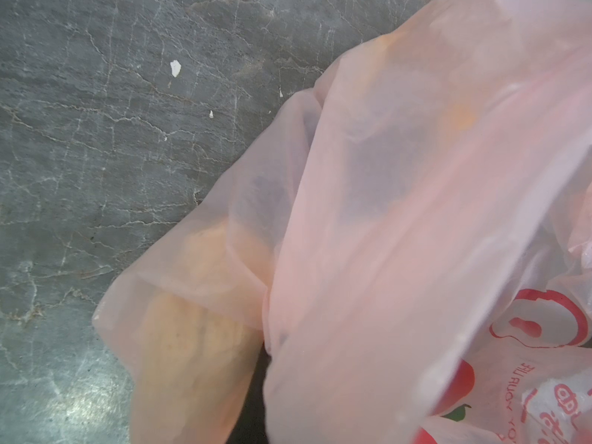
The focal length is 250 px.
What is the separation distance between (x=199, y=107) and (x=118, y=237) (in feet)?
0.290

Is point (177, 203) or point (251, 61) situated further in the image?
point (251, 61)

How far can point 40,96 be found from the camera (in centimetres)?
12.3

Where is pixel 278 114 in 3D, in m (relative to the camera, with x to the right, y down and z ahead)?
(-0.012, -0.071, 0.174)

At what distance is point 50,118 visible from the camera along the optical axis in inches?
4.91

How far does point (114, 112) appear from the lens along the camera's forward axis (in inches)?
5.38

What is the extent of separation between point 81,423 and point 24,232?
93 millimetres

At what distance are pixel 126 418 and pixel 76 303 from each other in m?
0.062

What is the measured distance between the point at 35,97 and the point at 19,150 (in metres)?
0.028

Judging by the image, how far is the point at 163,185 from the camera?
145 mm

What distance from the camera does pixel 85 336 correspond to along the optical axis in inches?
4.92

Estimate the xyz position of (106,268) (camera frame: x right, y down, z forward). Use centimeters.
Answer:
(-10.3, 2.3, 13.0)

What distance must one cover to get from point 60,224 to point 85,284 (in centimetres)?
3.2

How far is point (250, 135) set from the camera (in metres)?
0.168

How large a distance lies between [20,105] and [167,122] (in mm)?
71

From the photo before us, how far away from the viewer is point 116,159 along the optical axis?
136 mm

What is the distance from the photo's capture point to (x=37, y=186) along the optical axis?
0.396 ft

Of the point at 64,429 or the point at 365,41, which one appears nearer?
the point at 64,429

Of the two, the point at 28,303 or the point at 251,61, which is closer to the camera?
the point at 28,303

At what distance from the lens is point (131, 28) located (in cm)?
14.3

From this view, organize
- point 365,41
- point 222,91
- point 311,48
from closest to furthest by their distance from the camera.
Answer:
point 222,91 → point 311,48 → point 365,41

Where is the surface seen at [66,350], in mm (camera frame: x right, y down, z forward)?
(-115, 60, 122)

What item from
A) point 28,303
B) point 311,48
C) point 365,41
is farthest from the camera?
point 365,41
